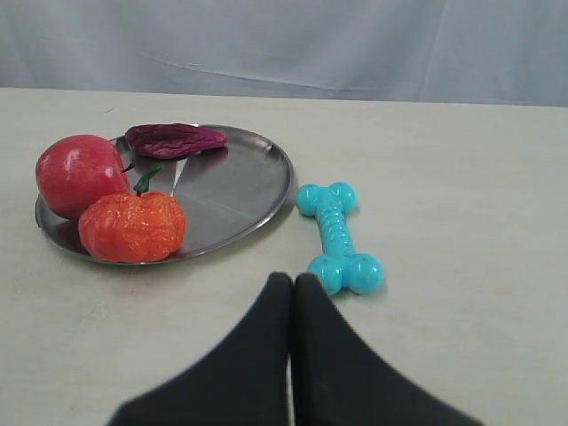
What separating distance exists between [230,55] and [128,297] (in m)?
0.81

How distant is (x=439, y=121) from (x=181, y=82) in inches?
27.94

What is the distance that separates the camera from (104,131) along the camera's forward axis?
608mm

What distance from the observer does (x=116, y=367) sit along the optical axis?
0.30 meters

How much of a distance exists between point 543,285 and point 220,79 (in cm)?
89.5

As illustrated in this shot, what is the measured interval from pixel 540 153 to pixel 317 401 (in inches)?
21.96

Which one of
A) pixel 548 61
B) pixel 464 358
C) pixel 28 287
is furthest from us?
pixel 548 61

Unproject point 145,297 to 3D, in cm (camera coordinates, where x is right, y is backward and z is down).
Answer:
(-11.1, -35.7, 8.3)

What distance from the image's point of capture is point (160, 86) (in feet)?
3.66

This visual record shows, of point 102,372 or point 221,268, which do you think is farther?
point 221,268

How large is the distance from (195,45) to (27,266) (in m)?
0.78

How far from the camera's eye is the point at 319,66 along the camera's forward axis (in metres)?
1.04

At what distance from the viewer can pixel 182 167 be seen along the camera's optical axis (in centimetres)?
51.6

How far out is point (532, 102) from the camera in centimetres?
100.0

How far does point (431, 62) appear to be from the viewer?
0.99 metres

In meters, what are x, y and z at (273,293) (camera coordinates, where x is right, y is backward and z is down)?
(-0.002, -0.102, 0.023)

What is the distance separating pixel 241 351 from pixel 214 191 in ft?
1.33

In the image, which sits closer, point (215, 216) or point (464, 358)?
point (464, 358)

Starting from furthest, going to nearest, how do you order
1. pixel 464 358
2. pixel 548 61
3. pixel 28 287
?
pixel 548 61
pixel 28 287
pixel 464 358

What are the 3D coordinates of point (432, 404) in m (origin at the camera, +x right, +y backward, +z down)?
(0.021, -0.062, 0.029)

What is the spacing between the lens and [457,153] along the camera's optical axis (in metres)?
0.53

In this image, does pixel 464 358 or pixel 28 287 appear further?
pixel 28 287

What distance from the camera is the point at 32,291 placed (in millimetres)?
366
